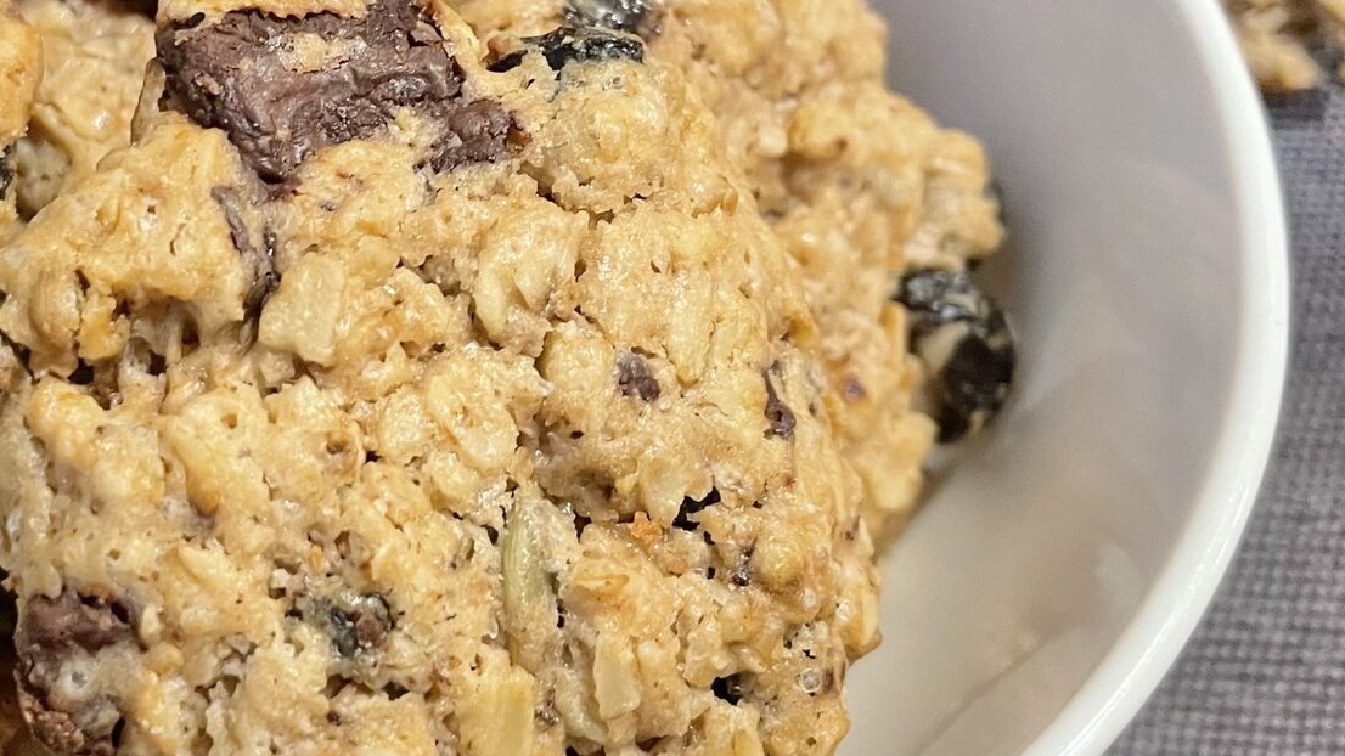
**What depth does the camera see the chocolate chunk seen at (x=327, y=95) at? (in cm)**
16.1

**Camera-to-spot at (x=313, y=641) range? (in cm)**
14.7

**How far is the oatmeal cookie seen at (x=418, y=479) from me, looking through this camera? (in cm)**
15.2

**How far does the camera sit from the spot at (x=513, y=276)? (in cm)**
15.8

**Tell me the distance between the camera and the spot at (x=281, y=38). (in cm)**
16.1

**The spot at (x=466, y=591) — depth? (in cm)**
15.1

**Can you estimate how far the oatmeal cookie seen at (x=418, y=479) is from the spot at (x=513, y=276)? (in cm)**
1.6

